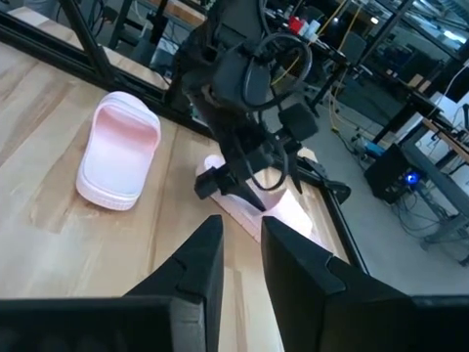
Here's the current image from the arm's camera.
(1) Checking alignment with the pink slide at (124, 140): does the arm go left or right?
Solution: left
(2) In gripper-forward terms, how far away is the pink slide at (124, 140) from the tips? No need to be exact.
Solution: 14 inches
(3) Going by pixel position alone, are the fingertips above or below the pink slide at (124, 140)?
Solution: below
